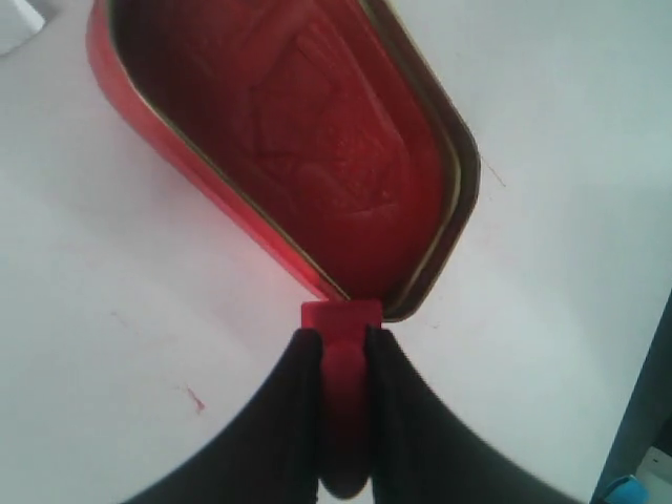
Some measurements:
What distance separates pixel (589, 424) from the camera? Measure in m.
0.30 meters
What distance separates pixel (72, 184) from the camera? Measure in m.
0.13 meters
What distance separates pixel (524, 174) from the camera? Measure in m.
0.26 meters
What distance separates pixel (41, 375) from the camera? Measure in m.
0.13 meters
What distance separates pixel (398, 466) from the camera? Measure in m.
0.07 meters
